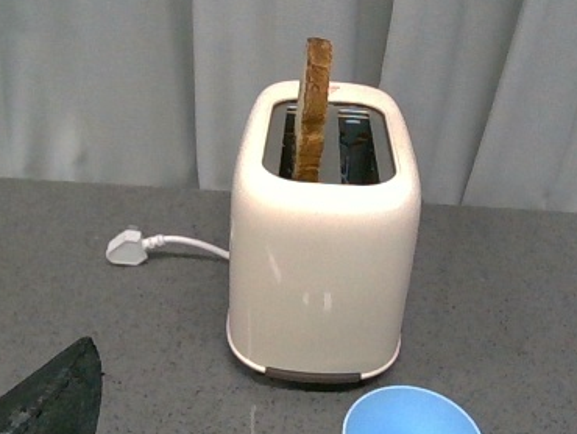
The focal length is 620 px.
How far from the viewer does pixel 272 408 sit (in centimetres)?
45.0

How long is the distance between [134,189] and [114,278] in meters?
0.172

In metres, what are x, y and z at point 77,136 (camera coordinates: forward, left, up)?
(0.720, 0.242, 0.091)

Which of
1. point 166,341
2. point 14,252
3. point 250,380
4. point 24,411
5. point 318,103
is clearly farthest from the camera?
point 14,252

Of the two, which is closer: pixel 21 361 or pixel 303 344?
pixel 303 344

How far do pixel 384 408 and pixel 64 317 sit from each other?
298 mm

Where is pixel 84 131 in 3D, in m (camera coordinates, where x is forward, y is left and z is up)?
(0.717, 0.232, 0.096)

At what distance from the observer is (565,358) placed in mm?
508

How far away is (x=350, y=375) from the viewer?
452 mm

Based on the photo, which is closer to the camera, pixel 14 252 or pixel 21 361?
pixel 21 361

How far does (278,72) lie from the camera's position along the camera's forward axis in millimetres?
660

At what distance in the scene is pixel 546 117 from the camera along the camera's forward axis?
25.72 inches

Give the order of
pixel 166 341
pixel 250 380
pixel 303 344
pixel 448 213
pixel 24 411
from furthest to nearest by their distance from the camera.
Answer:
pixel 448 213
pixel 166 341
pixel 250 380
pixel 303 344
pixel 24 411

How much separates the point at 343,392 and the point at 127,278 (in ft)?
0.771

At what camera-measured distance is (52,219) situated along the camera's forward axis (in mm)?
664

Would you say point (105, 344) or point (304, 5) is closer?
point (105, 344)

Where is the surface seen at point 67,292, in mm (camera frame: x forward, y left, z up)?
(558, 198, -68)

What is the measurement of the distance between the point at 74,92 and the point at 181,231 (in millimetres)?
201

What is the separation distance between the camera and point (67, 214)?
67.1 cm

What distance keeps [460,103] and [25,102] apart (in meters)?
0.479

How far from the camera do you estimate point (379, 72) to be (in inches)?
26.48

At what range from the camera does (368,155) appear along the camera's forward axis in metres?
0.493

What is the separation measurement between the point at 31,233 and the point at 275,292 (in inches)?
13.14
